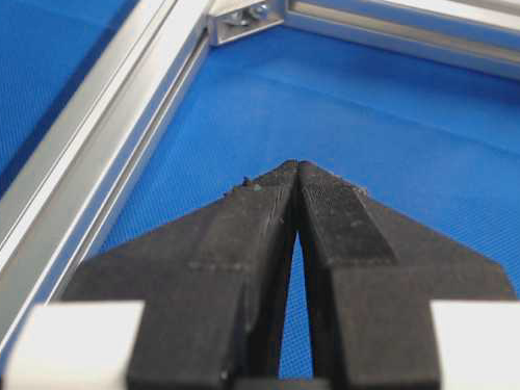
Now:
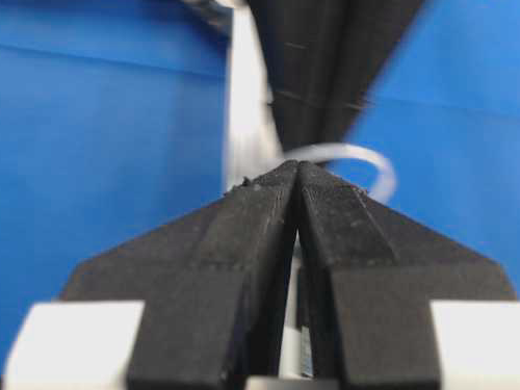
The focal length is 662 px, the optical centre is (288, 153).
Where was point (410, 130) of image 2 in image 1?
out of view
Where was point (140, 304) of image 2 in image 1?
on the gripper
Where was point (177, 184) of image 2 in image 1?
out of view
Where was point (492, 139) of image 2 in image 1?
out of view
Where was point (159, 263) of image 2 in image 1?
on the gripper
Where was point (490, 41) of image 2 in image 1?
out of view
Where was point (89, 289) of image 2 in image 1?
on the gripper
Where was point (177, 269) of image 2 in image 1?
on the gripper
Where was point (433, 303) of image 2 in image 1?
on the gripper
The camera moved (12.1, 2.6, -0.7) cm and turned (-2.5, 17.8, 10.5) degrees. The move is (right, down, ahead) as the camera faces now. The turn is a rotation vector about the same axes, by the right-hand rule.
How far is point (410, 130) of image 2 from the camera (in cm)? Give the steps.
In image 1: out of view, so can't triangulate
Depth by eye ≈ 31.7 cm
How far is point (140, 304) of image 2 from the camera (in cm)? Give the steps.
In image 1: it moves with the camera, so can't triangulate
Depth by eye ≈ 6.9 cm
